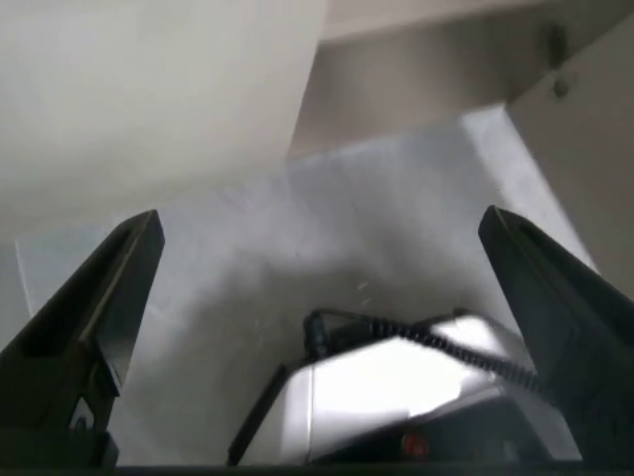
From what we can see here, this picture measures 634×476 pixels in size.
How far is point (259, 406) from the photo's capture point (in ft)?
1.647

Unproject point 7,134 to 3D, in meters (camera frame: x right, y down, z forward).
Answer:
(-0.223, -0.075, 0.295)

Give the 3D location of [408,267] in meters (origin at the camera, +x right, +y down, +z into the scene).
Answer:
(0.159, 0.051, 0.761)

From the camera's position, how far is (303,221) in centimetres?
73.6

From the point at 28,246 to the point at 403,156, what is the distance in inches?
25.13

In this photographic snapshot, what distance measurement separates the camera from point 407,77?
644mm

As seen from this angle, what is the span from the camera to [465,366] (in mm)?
505

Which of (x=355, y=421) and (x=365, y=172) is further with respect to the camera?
(x=365, y=172)

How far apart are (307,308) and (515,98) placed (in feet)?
1.493

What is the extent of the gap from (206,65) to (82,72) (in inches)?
3.22

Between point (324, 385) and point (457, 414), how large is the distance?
0.159 m

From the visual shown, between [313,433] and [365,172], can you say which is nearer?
[313,433]

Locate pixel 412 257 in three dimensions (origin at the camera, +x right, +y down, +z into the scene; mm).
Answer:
(166, 33, 765)

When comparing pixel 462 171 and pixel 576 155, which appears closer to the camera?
pixel 576 155

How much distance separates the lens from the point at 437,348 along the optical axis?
50.1cm

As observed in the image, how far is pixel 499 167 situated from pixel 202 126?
1.997 ft

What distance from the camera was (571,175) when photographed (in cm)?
61.9

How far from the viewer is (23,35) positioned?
0.214 m

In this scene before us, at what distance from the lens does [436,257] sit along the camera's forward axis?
0.772m

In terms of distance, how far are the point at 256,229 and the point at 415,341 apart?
33.6cm

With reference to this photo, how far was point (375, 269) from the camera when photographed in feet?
2.461
